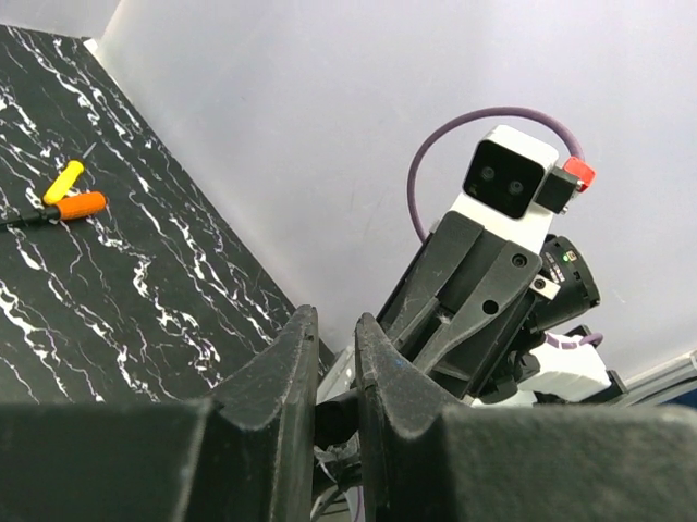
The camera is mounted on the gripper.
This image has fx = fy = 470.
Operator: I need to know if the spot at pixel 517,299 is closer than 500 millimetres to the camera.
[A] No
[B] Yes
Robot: [B]
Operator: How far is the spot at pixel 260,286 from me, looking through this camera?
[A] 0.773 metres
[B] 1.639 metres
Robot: [A]
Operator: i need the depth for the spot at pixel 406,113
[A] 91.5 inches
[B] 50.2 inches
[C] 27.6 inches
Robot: [C]
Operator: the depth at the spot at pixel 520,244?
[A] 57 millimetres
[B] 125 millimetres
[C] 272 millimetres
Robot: [C]
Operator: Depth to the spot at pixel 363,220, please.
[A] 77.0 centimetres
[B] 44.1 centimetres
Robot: [A]
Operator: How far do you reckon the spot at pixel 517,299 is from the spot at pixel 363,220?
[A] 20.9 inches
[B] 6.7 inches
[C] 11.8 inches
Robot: [A]
